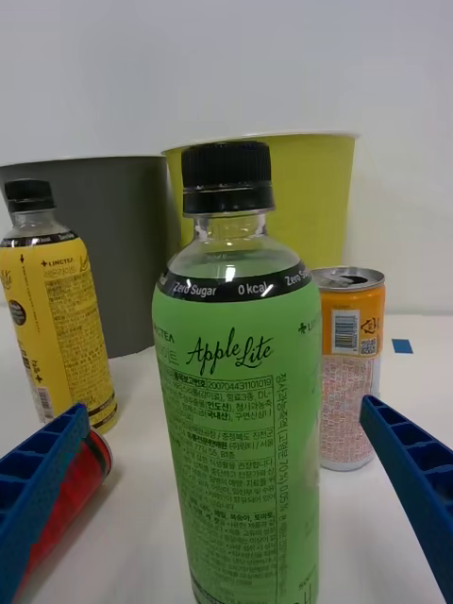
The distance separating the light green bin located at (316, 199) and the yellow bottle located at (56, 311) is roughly 239 mm.
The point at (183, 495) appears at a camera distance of 148 mm.
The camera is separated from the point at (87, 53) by 487 mm.
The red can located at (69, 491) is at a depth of 210 mm.
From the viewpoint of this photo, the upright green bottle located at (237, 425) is 121 mm away.
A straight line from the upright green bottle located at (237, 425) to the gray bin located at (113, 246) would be 324 mm long.
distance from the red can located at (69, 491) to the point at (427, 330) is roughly 425 mm
